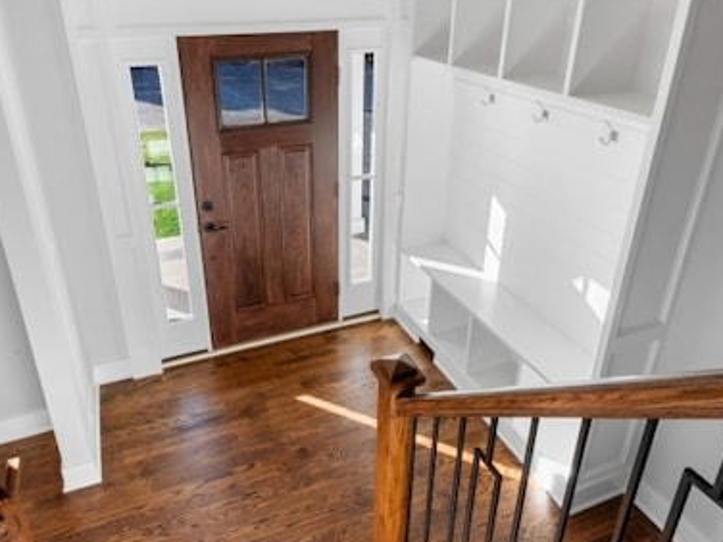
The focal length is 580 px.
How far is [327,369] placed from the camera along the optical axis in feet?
11.5

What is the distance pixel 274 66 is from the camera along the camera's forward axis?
2976 millimetres

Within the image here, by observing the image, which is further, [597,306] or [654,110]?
[597,306]

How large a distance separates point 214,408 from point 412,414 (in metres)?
1.93

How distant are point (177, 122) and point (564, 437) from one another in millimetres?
2420

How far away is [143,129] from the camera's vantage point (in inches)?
113

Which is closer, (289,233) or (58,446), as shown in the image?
(58,446)

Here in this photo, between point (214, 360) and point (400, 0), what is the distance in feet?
7.76

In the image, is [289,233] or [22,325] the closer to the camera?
[22,325]

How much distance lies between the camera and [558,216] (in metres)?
2.78

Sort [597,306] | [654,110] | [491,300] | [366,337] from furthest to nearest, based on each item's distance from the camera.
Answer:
[366,337], [491,300], [597,306], [654,110]

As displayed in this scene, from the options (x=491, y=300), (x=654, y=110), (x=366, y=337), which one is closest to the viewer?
(x=654, y=110)

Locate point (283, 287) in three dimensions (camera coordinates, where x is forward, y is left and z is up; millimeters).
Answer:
(3598, 494, -96)

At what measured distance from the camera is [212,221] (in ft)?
10.5

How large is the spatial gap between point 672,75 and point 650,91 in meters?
0.50

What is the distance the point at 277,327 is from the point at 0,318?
1568 millimetres

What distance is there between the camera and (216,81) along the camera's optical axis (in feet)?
9.49

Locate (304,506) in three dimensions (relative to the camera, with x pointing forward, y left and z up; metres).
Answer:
(2.68, 0.26, -1.05)

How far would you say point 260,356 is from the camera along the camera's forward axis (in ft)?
11.8

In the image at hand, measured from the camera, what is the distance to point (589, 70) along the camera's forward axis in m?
2.18

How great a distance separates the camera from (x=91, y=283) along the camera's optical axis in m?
3.07

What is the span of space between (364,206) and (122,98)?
62.2 inches

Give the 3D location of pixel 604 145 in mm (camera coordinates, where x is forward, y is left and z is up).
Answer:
(2420, -1005, 529)
